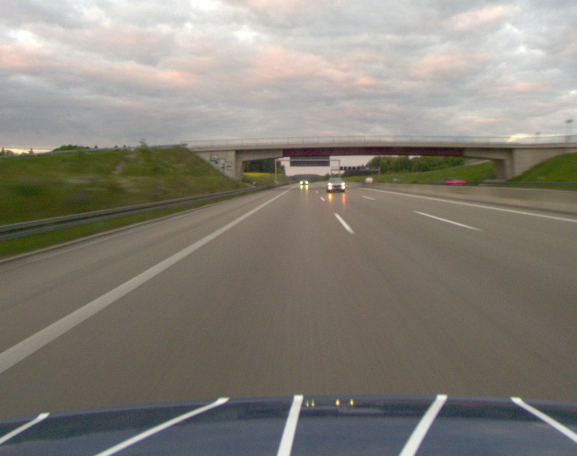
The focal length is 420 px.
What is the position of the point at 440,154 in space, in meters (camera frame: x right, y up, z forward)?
(25.57, 12.38, 69.78)

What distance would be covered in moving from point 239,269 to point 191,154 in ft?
192

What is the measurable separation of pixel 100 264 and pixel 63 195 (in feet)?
31.2

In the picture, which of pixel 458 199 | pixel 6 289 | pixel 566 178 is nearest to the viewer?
pixel 6 289

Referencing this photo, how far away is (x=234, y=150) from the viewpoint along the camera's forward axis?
66.8 metres

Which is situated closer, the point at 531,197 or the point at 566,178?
the point at 531,197

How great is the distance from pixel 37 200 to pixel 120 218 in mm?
3749

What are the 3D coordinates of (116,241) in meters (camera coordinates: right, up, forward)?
(-4.93, -0.34, 12.42)

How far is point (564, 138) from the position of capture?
6154 centimetres

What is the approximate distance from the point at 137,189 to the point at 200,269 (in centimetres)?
1756

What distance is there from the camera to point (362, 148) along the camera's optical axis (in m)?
67.0

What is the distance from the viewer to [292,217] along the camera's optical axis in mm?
17983

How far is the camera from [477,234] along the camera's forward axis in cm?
1168

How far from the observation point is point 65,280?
767 centimetres

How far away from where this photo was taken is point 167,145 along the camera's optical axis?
214ft

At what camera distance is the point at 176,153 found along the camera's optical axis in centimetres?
6308

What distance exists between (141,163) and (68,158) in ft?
39.3

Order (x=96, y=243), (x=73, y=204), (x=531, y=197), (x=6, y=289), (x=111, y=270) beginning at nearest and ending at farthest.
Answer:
(x=6, y=289)
(x=111, y=270)
(x=96, y=243)
(x=73, y=204)
(x=531, y=197)

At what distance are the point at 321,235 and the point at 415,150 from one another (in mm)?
59135

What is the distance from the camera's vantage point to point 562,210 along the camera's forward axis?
15.7 metres

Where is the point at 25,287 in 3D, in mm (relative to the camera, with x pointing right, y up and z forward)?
(-4313, -946, 7231)

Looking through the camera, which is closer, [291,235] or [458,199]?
[291,235]
